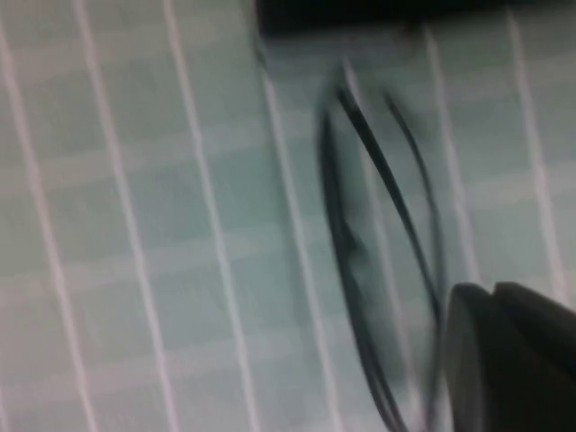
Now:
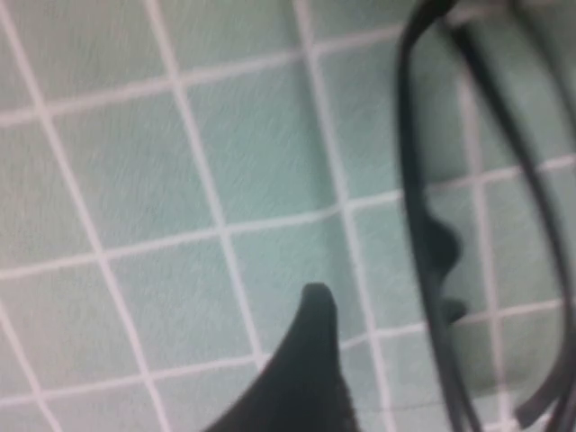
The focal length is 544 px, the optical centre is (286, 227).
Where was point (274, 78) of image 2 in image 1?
[256, 149]
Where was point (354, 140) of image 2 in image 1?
[303, 188]
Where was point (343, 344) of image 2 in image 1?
[295, 329]
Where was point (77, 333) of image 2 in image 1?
[111, 315]
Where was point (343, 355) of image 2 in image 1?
[295, 339]
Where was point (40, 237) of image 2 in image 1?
[99, 242]
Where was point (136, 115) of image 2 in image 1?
[172, 166]
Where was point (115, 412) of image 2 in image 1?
[128, 382]
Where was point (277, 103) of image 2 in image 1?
[258, 164]
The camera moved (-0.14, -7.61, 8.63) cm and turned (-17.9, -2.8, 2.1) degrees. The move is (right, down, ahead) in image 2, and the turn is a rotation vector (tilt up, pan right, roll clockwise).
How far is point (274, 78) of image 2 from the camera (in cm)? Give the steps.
Same point in image 1: (256, 149)
Lens distortion: small
With the camera's turn undone = (256, 149) rotated by (17.9, 2.8, -2.1) degrees = (275, -38)
Disparity in y = -38 − 78 = -116 px
Pixels from centre = -38 − 227 = -265 px
Depth = (focal length × move down − pixels from centre × move ahead) / disparity = (544 × (-7.61) − (-265) × 8.63) / (-116) = (-4139.84 − (-2286.95)) / (-116) = -1852.89 / (-116) = 16.0 cm
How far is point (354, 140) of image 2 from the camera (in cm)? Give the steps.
Same point in image 1: (303, 188)
Lens distortion: small
With the camera's turn undone = (303, 188) rotated by (17.9, 2.8, -2.1) degrees = (327, 6)
Disparity in y = 6 − 140 = -134 px
Pixels from centre = 6 − 227 = -221 px
Depth = (focal length × move down − pixels from centre × move ahead) / disparity = (544 × (-7.61) − (-221) × 8.63) / (-134) = (-4139.84 − (-1907.23)) / (-134) = -2232.61 / (-134) = 16.7 cm
